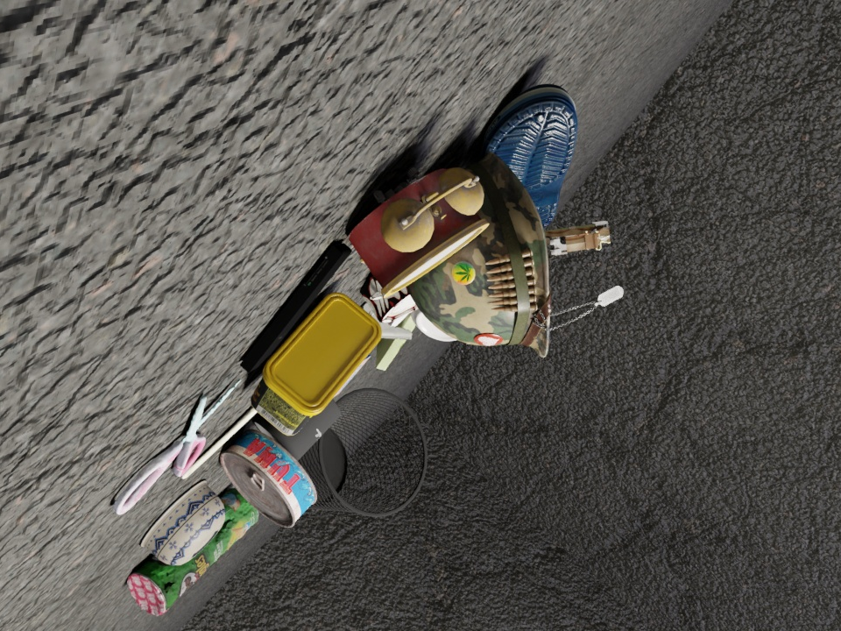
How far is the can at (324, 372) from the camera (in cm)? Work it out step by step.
Opposite edges: (364, 310), (266, 421)
Actual span across the line of sight ≈ 15.6 cm
Span in pixels = sqrt((364 - 266)^2 + (421 - 310)^2) = 148 px
Focal length ≈ 800 px
Depth = focal length * actual span / span in pixels = 800 * 15.6 / 148 = 84.3 cm
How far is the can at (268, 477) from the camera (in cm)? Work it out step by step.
Opposite edges: (230, 440), (305, 511)
Actual span across the line of sight ≈ 13.2 cm
Span in pixels = sqrt((305 - 230)^2 + (511 - 440)^2) = 103 px
Depth = focal length * actual span / span in pixels = 800 * 13.2 / 103 = 102.5 cm
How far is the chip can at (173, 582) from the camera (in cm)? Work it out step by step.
Opposite edges: (136, 604), (245, 498)
Actual span across the line of sight ≈ 22.9 cm
Span in pixels = sqrt((245 - 136)^2 + (604 - 498)^2) = 152 px
Depth = focal length * actual span / span in pixels = 800 * 22.9 / 152 = 120.5 cm
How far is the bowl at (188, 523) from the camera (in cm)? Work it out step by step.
Opposite edges: (154, 557), (217, 494)
Actual span across the line of sight ≈ 11.7 cm
Span in pixels = sqrt((217 - 154)^2 + (557 - 494)^2) = 89 px
Depth = focal length * actual span / span in pixels = 800 * 11.7 / 89 = 105.2 cm
